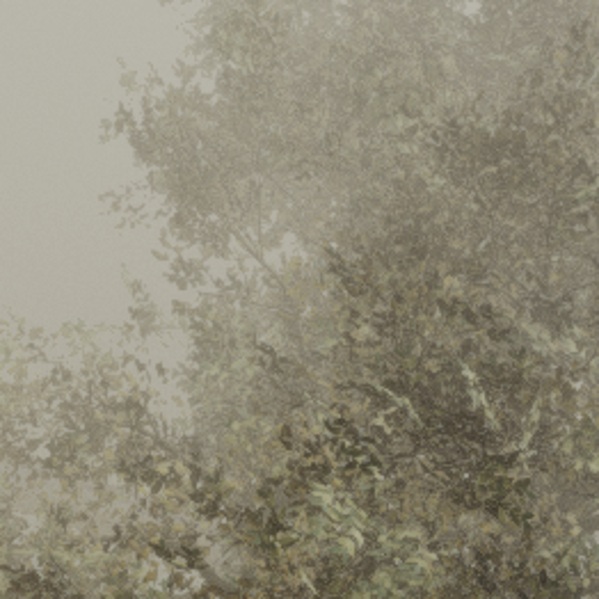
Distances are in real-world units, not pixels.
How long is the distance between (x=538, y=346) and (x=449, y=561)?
270 cm

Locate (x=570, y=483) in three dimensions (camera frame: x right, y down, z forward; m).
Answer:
(3.47, 2.27, 9.09)

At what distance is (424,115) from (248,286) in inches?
184

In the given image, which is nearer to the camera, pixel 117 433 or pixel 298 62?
pixel 298 62

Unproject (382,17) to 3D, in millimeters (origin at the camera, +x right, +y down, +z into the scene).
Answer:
(1287, -4216, 10430)

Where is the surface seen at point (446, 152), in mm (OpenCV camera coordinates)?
(1810, -1800, 8483)

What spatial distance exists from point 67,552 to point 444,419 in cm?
536

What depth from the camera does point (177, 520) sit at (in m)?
31.3

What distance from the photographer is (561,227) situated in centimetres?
780

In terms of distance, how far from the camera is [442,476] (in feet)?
26.0

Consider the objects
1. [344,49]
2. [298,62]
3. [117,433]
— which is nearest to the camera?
[344,49]

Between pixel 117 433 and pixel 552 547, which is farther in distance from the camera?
pixel 117 433

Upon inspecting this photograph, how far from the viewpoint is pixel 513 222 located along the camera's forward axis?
27.1 ft

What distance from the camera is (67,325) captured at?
42.5 feet

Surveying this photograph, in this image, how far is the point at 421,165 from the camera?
922cm

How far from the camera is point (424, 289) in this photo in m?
7.22

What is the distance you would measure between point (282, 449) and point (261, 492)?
1.49 feet

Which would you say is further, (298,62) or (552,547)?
(298,62)

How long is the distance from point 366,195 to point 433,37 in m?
2.37

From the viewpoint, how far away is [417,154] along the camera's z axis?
29.3 feet

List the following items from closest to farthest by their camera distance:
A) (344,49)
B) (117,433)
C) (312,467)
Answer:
(312,467) < (344,49) < (117,433)

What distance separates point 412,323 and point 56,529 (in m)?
6.18

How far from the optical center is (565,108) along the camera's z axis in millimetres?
6914
